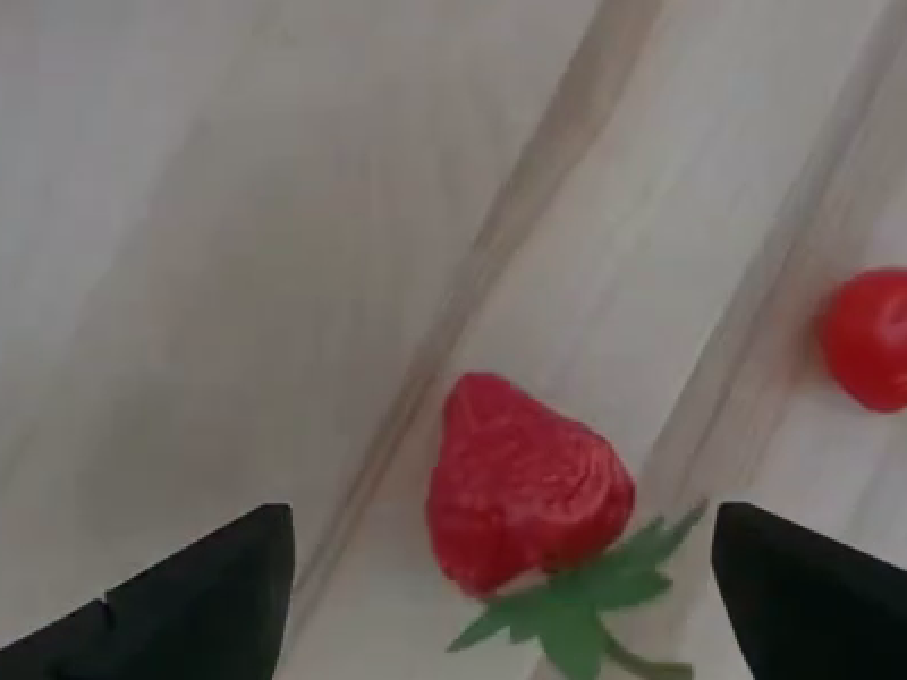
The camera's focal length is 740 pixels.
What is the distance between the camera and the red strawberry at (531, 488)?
It's 104 millimeters away.
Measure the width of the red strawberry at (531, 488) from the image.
I'd say 27 millimeters.
